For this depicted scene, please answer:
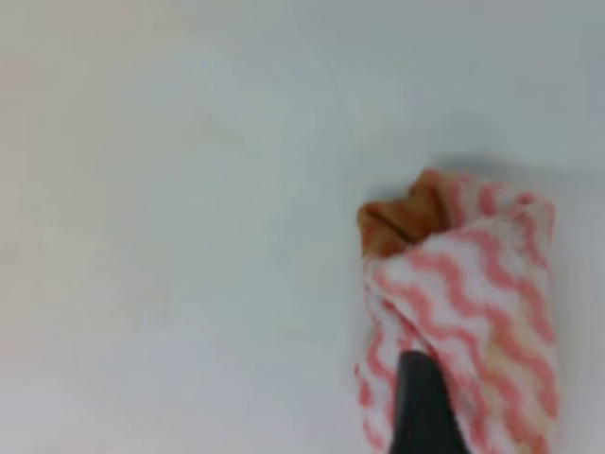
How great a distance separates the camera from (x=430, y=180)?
18.8 centimetres

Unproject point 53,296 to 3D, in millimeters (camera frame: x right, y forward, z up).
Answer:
(-105, 255, -23)

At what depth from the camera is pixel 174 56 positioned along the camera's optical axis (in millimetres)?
261

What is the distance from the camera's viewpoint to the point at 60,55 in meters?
0.27

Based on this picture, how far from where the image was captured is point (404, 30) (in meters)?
0.25

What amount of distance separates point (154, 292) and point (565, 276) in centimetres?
16.9

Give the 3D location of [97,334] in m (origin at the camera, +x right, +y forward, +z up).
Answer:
(-0.084, 0.251, -0.039)

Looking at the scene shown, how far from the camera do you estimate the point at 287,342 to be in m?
0.24

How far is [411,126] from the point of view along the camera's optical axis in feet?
0.80

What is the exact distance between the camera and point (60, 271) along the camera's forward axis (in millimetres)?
256

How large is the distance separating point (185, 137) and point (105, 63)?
0.170 ft

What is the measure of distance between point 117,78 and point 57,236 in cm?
7.6

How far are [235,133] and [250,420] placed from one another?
0.402 feet

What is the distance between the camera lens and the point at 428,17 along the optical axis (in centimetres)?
24.9

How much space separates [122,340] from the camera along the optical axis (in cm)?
24.9

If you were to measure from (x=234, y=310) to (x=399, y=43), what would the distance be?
0.13 metres

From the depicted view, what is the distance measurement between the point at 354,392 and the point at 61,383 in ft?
0.41

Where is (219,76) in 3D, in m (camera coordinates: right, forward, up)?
(-0.032, 0.257, 0.075)
